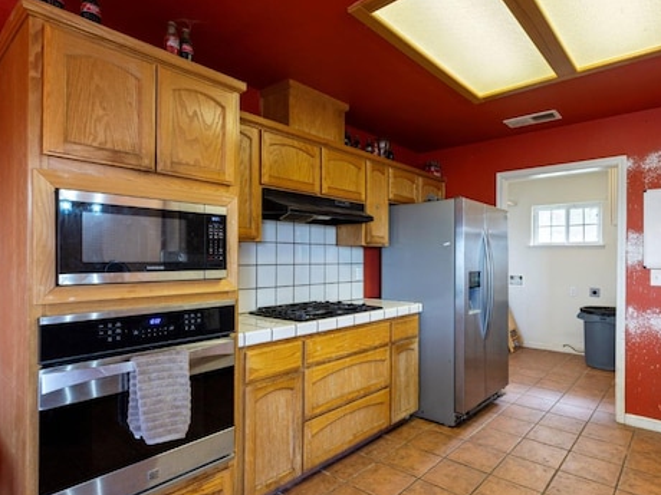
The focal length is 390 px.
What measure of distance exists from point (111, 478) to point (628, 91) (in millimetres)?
3498

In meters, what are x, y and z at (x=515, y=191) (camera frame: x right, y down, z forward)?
(2.66, -0.80, 5.32)

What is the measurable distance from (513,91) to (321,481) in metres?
2.75

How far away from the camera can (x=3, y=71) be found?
1.70 metres

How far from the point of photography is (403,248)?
124 inches

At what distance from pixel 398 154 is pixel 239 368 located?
283cm

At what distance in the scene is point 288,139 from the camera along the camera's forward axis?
247 cm

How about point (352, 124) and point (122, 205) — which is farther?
point (352, 124)

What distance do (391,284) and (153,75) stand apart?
222cm

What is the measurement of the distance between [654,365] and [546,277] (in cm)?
250

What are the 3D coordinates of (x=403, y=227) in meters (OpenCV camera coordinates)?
(0.61, -0.16, 3.15)

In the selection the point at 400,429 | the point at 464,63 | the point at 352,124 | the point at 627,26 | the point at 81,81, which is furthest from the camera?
the point at 352,124

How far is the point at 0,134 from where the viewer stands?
1.72m

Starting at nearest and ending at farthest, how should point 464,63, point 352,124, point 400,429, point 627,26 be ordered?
point 627,26 → point 464,63 → point 400,429 → point 352,124

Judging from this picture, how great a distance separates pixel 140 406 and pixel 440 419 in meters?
2.16

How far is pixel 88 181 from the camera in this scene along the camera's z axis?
148 cm

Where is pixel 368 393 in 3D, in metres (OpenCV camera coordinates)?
(0.26, 0.97, 2.51)

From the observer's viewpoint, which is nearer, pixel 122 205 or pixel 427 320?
pixel 122 205

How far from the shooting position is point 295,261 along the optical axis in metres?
2.91

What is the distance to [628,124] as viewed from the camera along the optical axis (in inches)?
110

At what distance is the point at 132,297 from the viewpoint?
1.54 meters

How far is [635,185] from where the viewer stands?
2.74 metres

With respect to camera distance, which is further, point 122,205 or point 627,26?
point 627,26
